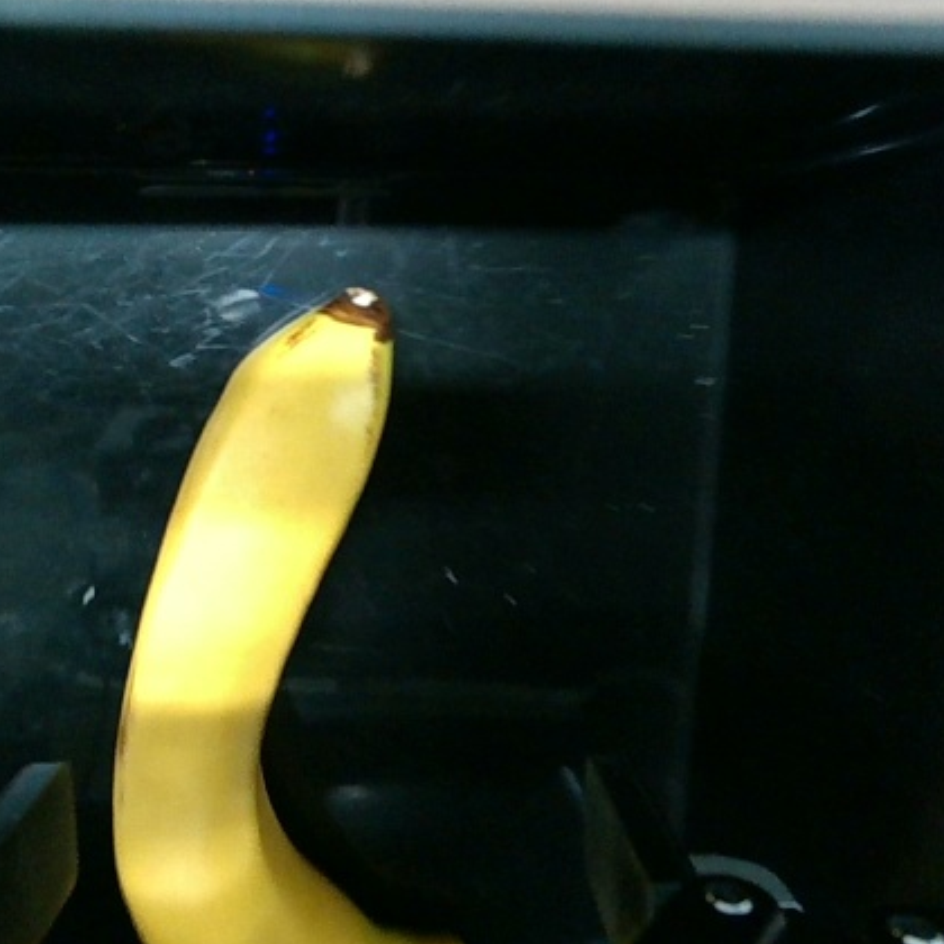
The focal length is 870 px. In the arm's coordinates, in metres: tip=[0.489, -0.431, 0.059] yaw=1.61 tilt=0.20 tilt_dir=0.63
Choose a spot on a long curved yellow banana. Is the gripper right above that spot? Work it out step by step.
Long curved yellow banana: at (230, 691)
Going straight down, the gripper lands at: (321, 630)
Gap right in the picture ≈ -0.022 m
Gap up in the picture ≈ 0.004 m
Picture right, in the arm's axes = (cos(yaw), sin(yaw)) = (cos(1.61), sin(1.61)) = (-0.039, 0.999)
Picture up, in the arm's axes = (-sin(yaw), cos(yaw)) = (-0.999, -0.039)
Move = gap right * picture right + gap up * picture up = -0.022 * (-0.039, 0.999) + 0.004 * (-0.999, -0.039) = (-0.003, -0.022) m
Goal = tip + move = (0.489, -0.431) + (-0.003, -0.022) = (0.486, -0.453) m
Distance to move = sqrt((-0.003)^2 + (-0.022)^2) = 0.022 m
Lined up (within 0.02 m)? 0.022 >= 0.02, so no
